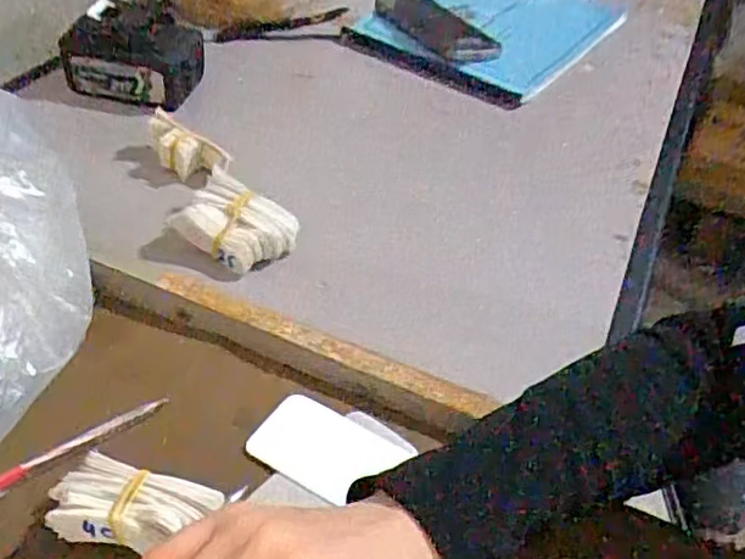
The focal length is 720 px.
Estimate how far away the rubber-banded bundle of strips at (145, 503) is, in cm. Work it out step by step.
Edge pixels: (44, 525), (225, 499)
Actual size ≈ 8.9 cm
Size in the image = √((225 − 44)² + (525 − 499)²) = 183 px
Depth = focal length × actual size ÷ size in the image = 720 × 8.9 ÷ 183 = 35.0 cm
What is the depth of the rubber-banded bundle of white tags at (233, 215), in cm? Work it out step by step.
Edge pixels: (194, 192), (287, 255)
Actual size ≈ 7.9 cm
Size in the image = √((287 − 194)² + (255 − 192)²) = 112 px
Depth = focal length × actual size ÷ size in the image = 720 × 7.9 ÷ 112 = 50.8 cm
